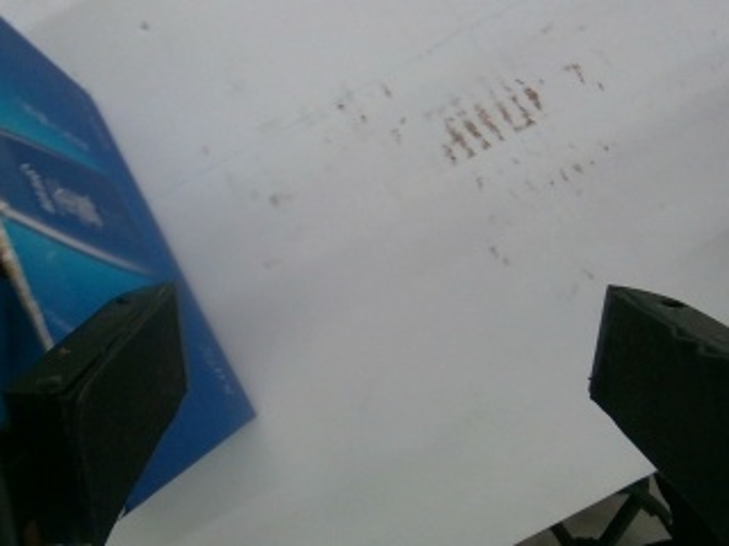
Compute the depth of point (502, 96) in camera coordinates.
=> About 0.326 m.
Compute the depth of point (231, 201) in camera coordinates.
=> About 0.321 m.
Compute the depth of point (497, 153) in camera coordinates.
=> About 0.323 m.
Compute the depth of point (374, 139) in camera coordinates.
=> About 0.324 m.
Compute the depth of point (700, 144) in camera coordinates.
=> About 0.324 m.
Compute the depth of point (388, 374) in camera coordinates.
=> About 0.311 m.
